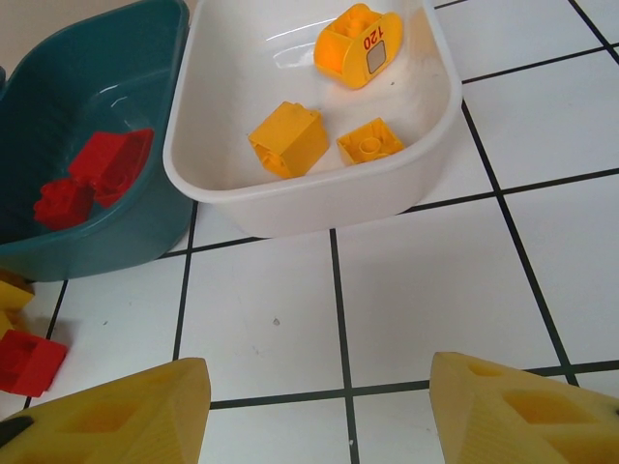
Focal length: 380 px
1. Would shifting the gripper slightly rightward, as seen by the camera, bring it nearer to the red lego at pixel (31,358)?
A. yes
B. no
B. no
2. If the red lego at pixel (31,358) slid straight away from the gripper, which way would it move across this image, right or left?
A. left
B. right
A. left
